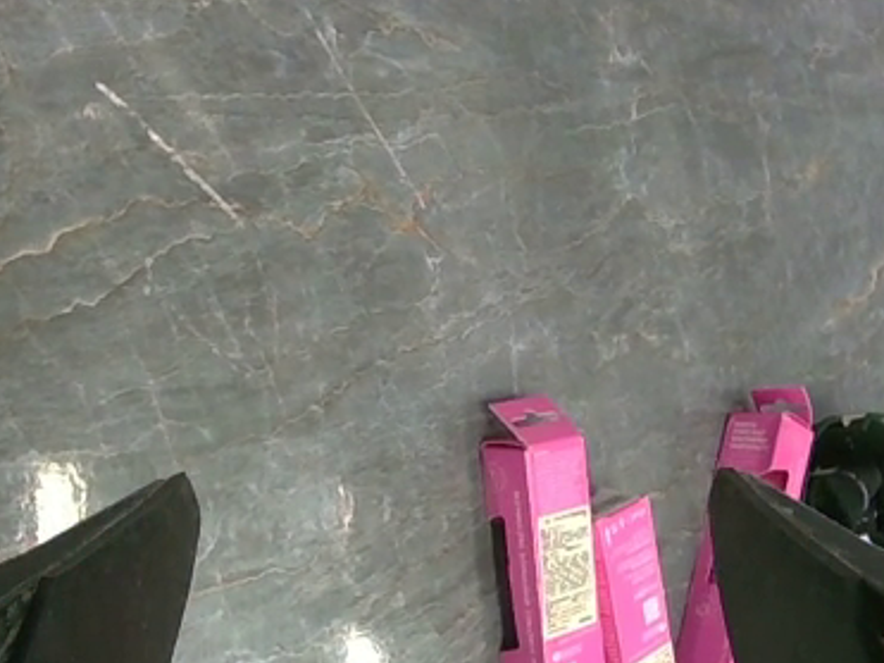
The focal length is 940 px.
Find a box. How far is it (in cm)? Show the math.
Position in the image: (534, 456)
Endpoints: (502, 605), (596, 597)
Span in the image = √((596 − 502)² + (605 − 597)²) = 94 px
Actual span ≈ 4.3 cm
Distance from the camera = focal length × actual span ÷ span in the image = 940 × 4.3 ÷ 94 = 43.0 cm
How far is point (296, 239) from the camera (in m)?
0.36
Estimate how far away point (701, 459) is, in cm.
53.7
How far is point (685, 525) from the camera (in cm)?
52.5
